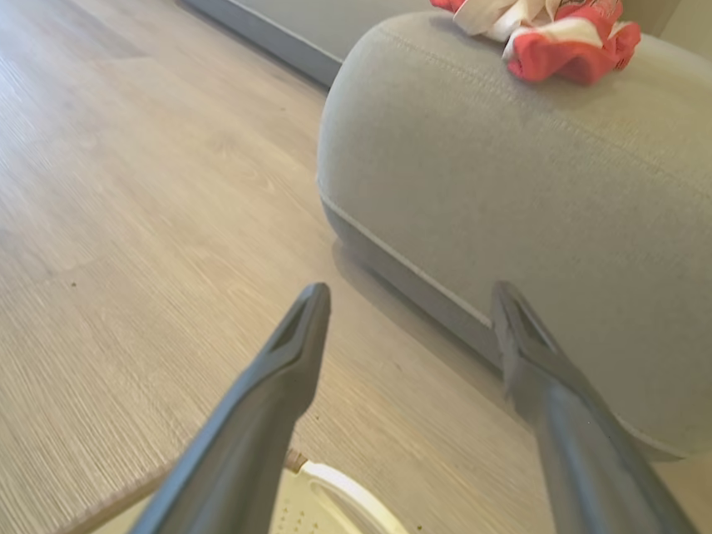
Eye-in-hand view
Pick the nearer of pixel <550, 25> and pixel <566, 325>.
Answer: pixel <550, 25>
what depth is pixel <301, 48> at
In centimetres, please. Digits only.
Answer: 104.6
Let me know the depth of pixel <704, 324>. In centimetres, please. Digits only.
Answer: 29.0
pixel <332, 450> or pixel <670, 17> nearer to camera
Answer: pixel <332, 450>
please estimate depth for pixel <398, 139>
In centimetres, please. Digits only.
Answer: 42.3
